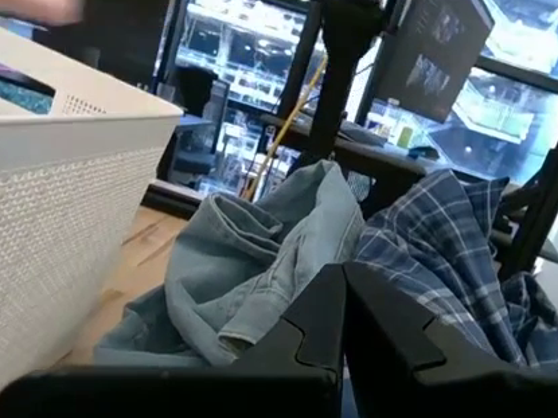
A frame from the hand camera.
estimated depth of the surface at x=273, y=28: 122.9 inches
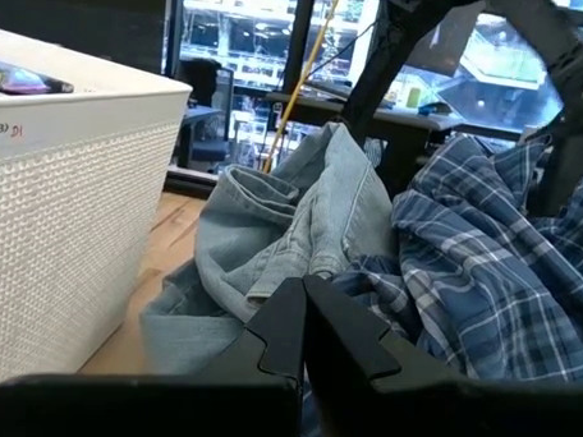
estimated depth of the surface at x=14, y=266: 6.9 inches
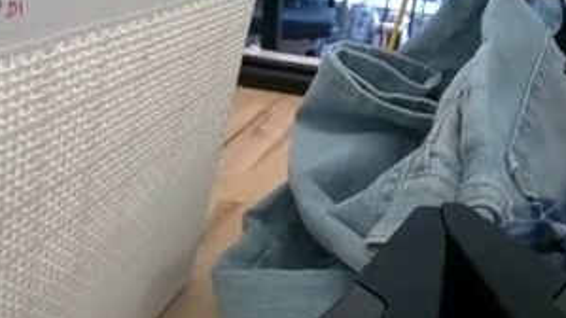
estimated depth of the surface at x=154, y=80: 10.0 inches
